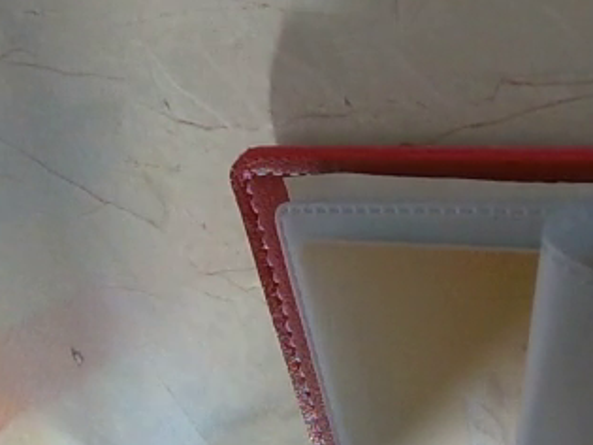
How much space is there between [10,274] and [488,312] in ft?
0.45

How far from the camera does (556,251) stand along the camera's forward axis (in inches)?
3.11

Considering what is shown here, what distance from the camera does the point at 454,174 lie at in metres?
0.09

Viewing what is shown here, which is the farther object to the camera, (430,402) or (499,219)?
(430,402)

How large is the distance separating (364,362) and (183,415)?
68 mm

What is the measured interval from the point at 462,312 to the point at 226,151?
0.152 feet

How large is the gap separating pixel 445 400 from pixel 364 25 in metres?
0.05

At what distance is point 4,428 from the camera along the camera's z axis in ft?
0.80

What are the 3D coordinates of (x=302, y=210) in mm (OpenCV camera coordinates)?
(1, -2, 104)

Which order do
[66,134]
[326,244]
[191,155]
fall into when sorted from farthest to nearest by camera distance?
[66,134]
[191,155]
[326,244]

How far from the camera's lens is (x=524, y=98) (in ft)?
0.27

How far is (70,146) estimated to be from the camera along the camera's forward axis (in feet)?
0.49

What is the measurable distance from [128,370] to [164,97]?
74 mm

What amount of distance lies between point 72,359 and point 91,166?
64 millimetres

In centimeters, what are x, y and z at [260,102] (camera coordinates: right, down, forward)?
(-0.5, -1.7, 11.1)

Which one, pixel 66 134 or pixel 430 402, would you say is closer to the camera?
pixel 430 402

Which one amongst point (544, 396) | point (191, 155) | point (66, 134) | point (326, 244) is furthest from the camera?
point (66, 134)

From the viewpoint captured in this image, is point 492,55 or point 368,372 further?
point 368,372

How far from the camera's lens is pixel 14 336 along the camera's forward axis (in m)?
0.21

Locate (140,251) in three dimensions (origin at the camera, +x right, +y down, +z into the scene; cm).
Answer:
(-3.0, 0.6, 14.9)

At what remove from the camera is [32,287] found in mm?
186

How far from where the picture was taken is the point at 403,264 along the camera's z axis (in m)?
0.10

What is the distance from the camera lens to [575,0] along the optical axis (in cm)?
7.5
